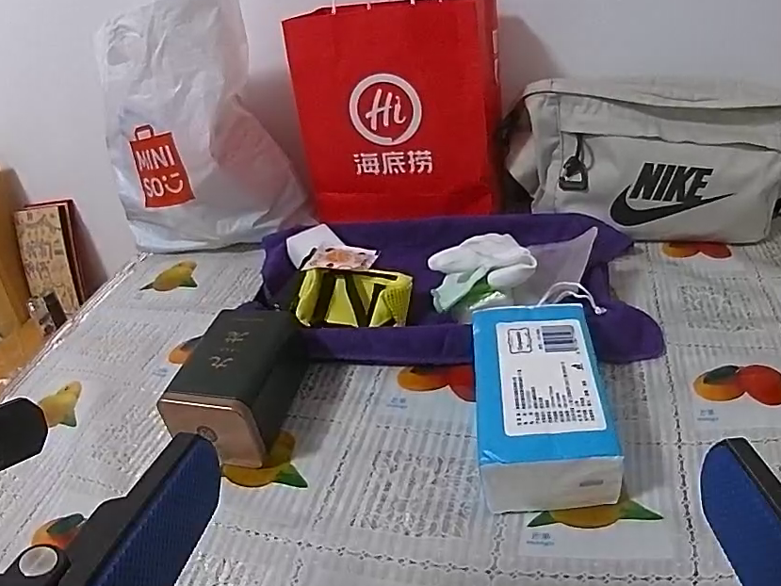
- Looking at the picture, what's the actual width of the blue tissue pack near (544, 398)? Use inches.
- Approximately 3.4 inches.
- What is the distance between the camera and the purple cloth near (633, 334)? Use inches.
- Approximately 19.0 inches.
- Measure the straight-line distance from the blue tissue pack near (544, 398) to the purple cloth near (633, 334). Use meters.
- Approximately 0.148 meters.
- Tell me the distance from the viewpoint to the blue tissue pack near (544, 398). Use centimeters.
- Approximately 37.3 centimeters.
